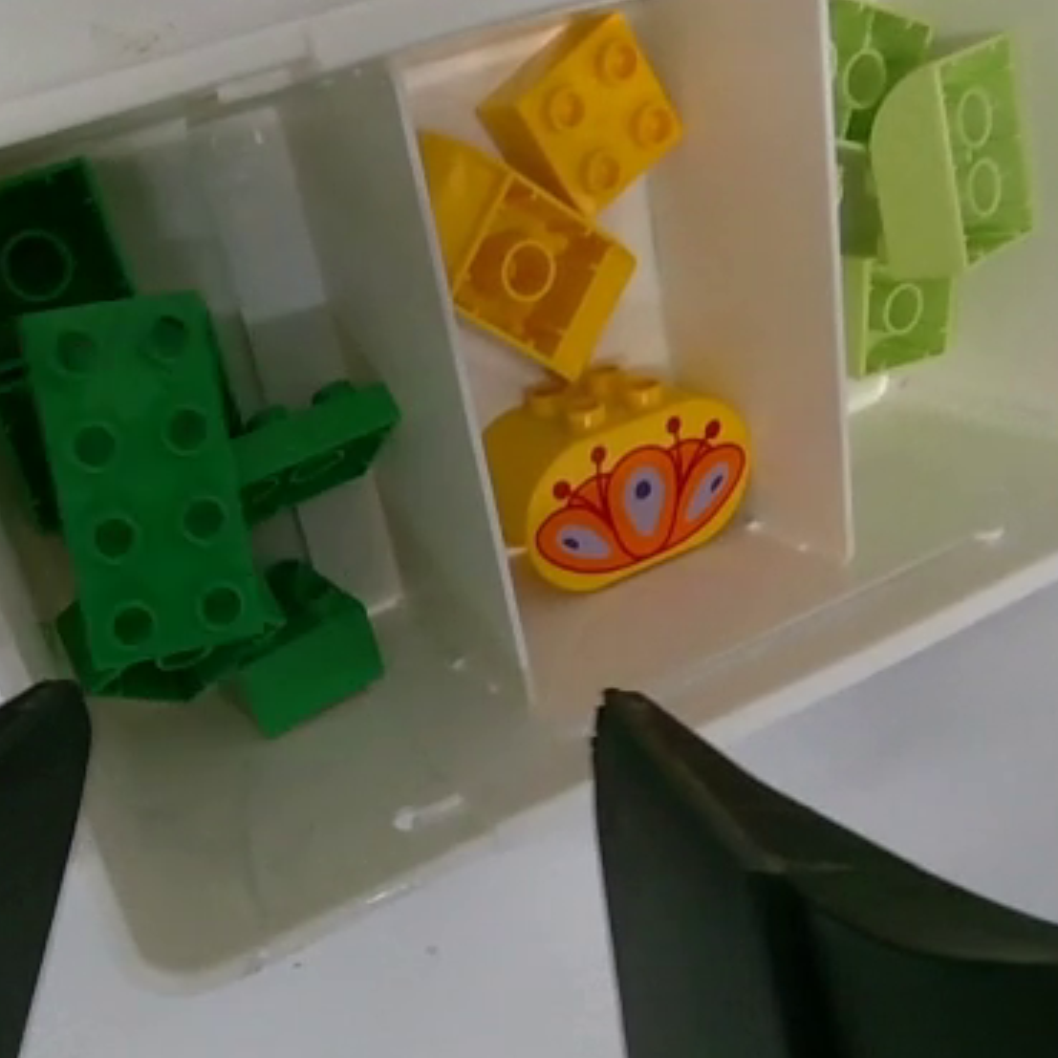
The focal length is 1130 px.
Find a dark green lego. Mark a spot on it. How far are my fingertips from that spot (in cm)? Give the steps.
Where the fingertips would meet: pixel (321, 713), depth ≈ 14.9 cm
Dark green lego: pixel (121, 374), depth ≈ 19.3 cm
Forward = object depth - fingertip depth = 19.3 - 14.9 = 4.4 cm
Right of the fingertips ≈ -3.6 cm
Down from the fingertips ≈ -5.3 cm
Distance = √(forward² + right² + down²) = √(4.4² + (-3.6)² + (-5.3)²) = 7.8 cm
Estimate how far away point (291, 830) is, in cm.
21.8
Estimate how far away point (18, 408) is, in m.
0.216
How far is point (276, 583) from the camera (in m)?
0.261
